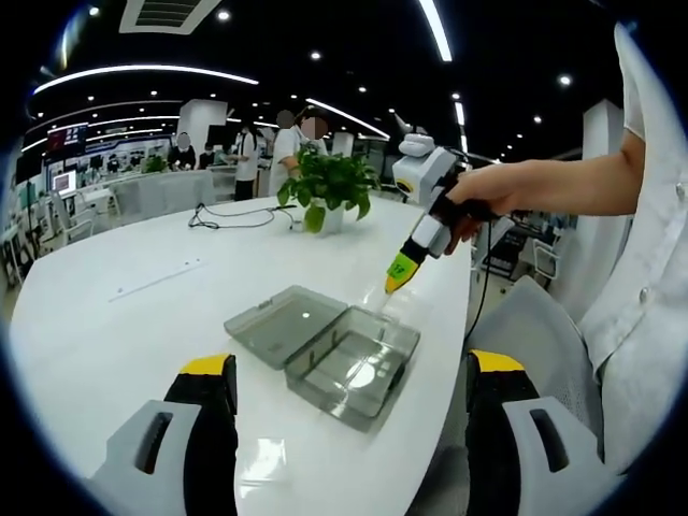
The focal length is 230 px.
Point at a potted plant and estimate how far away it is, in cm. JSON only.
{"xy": [333, 185], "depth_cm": 69.4}
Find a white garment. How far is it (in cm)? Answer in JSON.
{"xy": [247, 169], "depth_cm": 230.2}
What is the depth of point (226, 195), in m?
2.500
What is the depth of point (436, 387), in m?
0.259
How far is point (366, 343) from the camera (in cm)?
33.1
